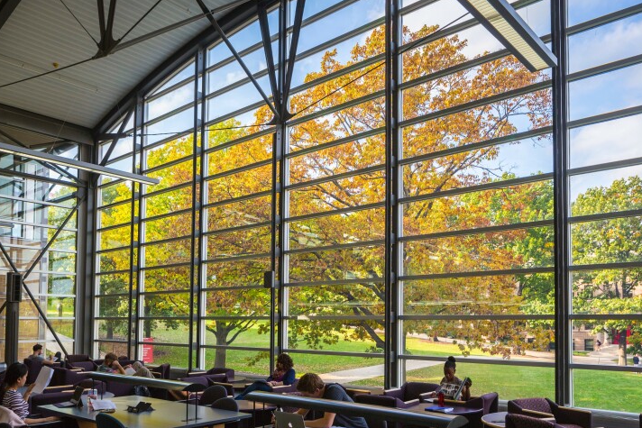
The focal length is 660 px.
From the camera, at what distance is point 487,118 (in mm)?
9953

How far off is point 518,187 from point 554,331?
2.13m

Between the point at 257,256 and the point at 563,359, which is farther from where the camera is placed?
the point at 257,256

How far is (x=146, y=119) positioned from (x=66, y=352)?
6.71 m

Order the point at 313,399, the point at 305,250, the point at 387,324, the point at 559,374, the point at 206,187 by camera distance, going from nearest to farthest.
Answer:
the point at 313,399, the point at 559,374, the point at 387,324, the point at 305,250, the point at 206,187

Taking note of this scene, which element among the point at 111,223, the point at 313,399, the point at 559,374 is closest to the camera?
the point at 313,399

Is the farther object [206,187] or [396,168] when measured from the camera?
[206,187]

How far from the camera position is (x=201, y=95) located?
15.2 metres

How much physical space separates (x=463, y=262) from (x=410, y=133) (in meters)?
2.31

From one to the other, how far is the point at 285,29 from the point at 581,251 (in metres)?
7.44

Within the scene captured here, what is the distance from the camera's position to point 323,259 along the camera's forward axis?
1229cm

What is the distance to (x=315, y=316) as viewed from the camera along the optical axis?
12.3 m

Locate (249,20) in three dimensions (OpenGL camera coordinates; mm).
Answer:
(-1532, 4145, -14198)

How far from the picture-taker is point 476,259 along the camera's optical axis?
985cm

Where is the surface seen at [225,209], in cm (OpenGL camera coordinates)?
(-206, 10, -1443)

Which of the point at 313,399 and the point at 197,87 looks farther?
the point at 197,87

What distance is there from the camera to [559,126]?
8.58 meters

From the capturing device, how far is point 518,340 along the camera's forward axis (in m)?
9.19

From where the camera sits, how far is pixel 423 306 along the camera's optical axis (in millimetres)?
10445

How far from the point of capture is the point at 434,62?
1068 centimetres

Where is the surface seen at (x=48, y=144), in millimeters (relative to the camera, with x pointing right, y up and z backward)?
(-7522, 1917, -18468)

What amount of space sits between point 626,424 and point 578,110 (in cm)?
399

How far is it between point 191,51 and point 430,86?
23.4 feet
